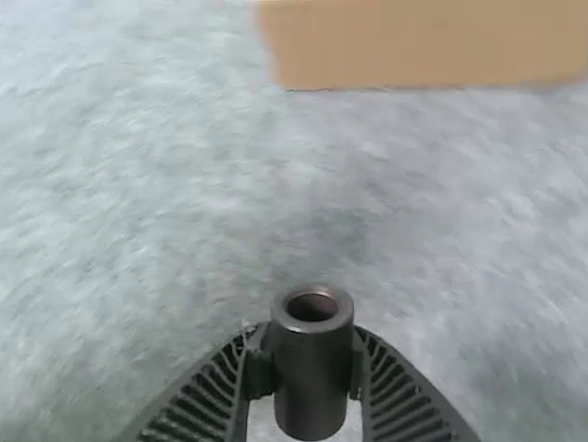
please estimate depth for the black sleeve
Roughly is fine. Spell it out.

Four inches

Quick check: the black sleeve wider than 0.37 inches?

Yes

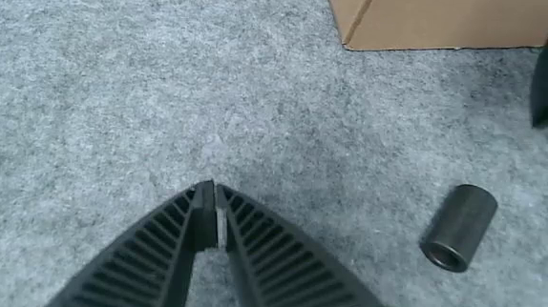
please estimate depth for the sleeve
Roughly is fine. Spell it out.

Six inches

